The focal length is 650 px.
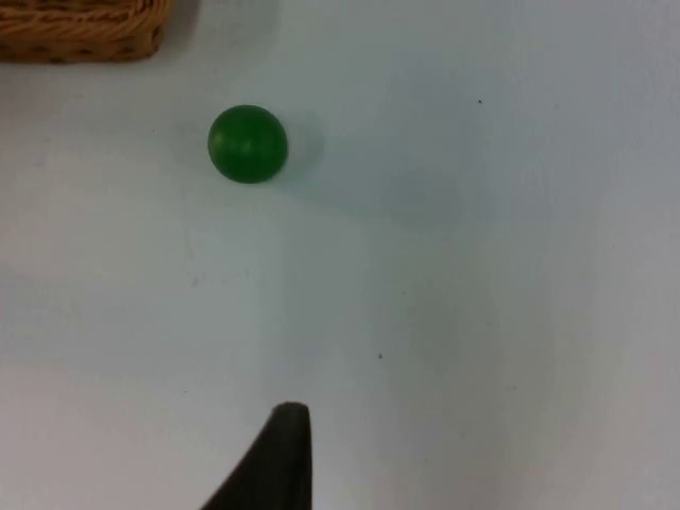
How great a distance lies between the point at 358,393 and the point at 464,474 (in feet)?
0.229

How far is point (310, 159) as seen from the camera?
39.3cm

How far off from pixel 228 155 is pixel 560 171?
0.196 metres

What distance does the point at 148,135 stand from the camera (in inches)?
15.65

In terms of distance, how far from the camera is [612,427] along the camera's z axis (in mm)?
351

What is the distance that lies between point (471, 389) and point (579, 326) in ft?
0.234

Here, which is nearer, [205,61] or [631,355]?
[631,355]

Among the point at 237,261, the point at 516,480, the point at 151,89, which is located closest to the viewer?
the point at 516,480

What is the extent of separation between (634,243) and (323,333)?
187 millimetres

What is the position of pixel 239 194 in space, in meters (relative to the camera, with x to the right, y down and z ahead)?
(-0.059, -0.047, 0.387)

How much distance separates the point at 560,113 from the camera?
40.0 cm

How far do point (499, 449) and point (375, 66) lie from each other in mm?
241

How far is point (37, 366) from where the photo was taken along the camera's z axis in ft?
1.184

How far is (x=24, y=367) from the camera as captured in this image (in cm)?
36.1

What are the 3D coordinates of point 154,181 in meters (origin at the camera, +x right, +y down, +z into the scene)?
(-0.110, -0.055, 0.390)

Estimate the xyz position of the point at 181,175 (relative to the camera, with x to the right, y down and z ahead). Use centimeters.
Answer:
(-9.5, -5.9, 39.1)

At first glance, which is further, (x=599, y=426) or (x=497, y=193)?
(x=497, y=193)

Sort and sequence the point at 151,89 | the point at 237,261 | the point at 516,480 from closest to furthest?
the point at 516,480, the point at 237,261, the point at 151,89

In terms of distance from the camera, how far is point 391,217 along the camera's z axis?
383 millimetres

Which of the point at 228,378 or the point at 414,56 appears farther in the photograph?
the point at 414,56

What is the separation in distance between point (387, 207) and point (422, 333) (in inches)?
3.06

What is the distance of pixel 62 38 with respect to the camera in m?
0.348

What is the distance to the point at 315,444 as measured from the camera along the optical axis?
349 mm
